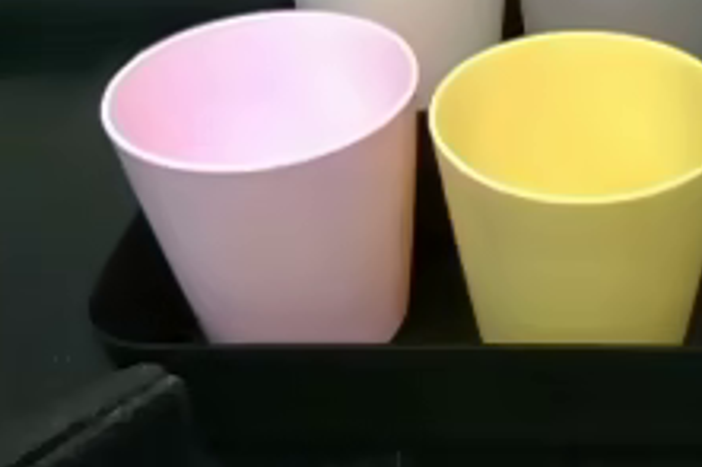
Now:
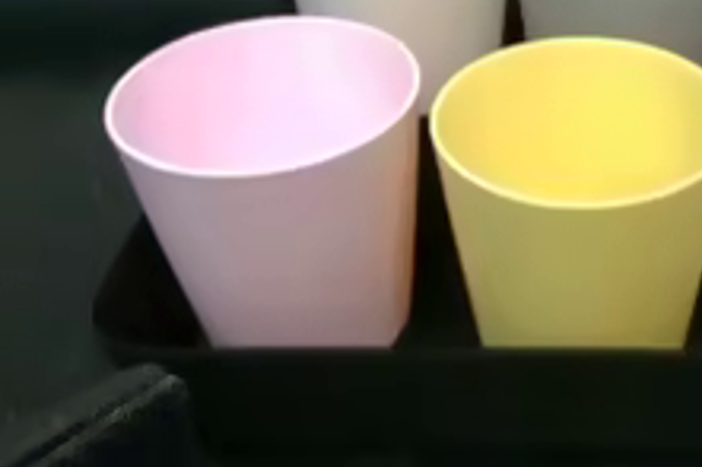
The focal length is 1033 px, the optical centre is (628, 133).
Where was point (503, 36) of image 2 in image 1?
[502, 30]
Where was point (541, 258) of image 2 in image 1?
[541, 254]
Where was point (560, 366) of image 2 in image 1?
[560, 363]
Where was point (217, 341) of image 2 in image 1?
[215, 338]
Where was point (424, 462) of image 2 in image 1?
[422, 459]
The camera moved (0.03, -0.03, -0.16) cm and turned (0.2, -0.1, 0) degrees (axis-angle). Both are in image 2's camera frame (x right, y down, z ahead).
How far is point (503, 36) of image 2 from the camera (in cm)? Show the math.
Match in image 1: (502, 30)
Lens distortion: small
With the camera's turn undone = (502, 30) rotated by (-0.2, 0.1, 0) degrees = (504, 34)
Parallax in y = 34 - 36 = -2 px, too small to triangulate
Depth ≈ 38.2 cm
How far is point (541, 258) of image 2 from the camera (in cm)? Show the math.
Match in image 1: (541, 254)
Lens distortion: small
With the camera's turn undone = (541, 254) rotated by (-0.2, 0.1, 0) degrees = (543, 258)
Parallax in x = 543 - 541 = 2 px, too small to triangulate
Depth ≈ 24.0 cm
